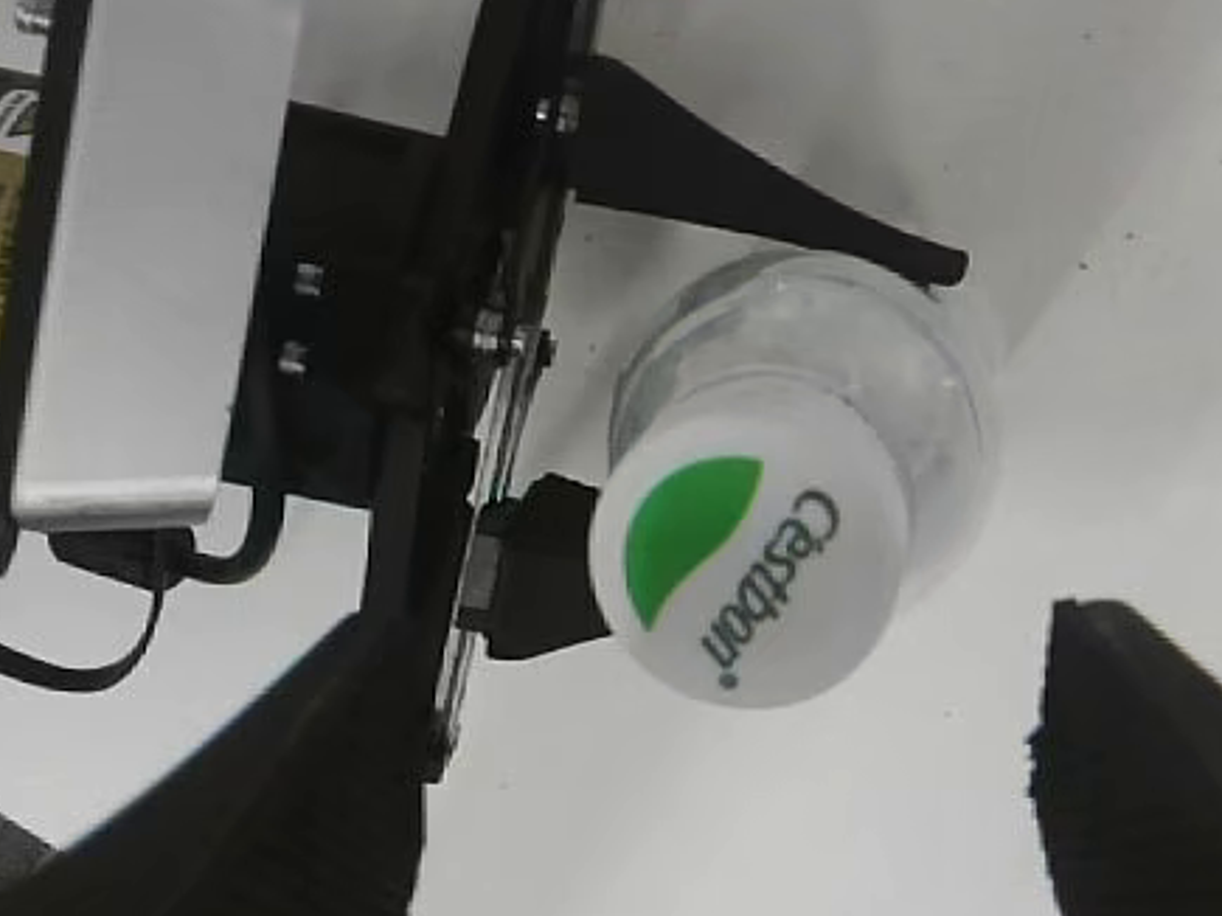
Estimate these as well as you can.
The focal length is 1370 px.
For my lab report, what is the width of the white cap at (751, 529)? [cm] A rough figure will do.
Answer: About 3 cm, judging by the image.
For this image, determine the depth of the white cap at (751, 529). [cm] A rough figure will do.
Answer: Close to 14 cm.
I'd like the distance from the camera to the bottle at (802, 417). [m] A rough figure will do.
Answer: Maybe 0.14 m.
